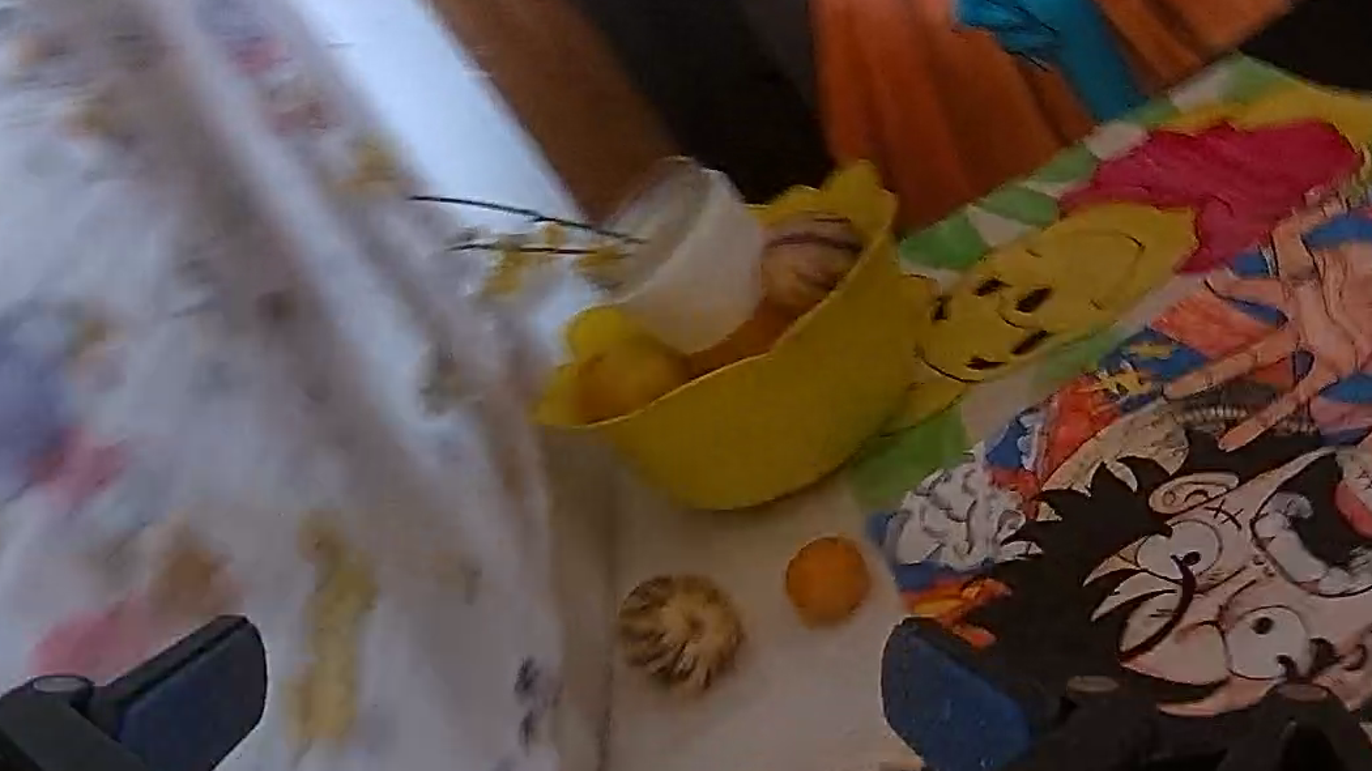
Input: If a printer prints this photo starting from its top edge, which of the white jar or the small orange fruit @ (x=829, y=579) gets printed first?
Output: the white jar
Input: When a scanner sweeps this picture from top to bottom, does it reach the striped round fruit @ (x=681, y=631) earlier than the white jar?
Output: no
